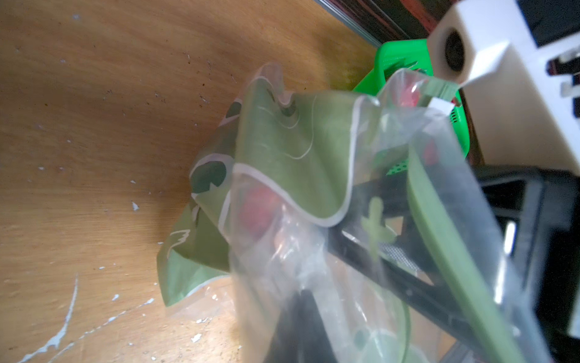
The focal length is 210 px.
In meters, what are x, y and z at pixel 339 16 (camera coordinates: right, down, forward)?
(0.104, -0.323, 0.431)

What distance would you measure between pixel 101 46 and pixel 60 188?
12.5 centimetres

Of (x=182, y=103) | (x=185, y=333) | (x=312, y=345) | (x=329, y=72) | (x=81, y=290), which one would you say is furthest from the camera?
(x=329, y=72)

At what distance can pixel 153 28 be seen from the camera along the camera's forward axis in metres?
0.223

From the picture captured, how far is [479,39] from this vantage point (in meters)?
0.076

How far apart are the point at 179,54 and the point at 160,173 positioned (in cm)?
12.8

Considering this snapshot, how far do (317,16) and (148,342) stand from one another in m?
0.503

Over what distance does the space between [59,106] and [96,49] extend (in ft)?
0.198

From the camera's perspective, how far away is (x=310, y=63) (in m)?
0.358

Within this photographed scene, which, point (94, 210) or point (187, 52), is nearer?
point (94, 210)

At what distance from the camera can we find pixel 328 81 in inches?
14.92

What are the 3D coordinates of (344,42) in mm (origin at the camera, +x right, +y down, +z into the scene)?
(114, -269, 427)

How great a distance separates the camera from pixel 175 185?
21.2cm

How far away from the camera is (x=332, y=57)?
0.397 meters

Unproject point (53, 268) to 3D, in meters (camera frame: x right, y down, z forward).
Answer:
(-0.177, 0.061, 0.159)

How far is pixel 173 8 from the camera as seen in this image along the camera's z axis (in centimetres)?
23.8

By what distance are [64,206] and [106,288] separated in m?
0.070

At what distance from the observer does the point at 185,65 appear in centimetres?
23.5

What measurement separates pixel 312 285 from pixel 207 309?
17.8 centimetres

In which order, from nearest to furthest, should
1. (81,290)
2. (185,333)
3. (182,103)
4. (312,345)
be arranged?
(312,345), (81,290), (185,333), (182,103)

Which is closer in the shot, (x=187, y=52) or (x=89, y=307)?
(x=89, y=307)

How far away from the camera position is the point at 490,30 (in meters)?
0.075
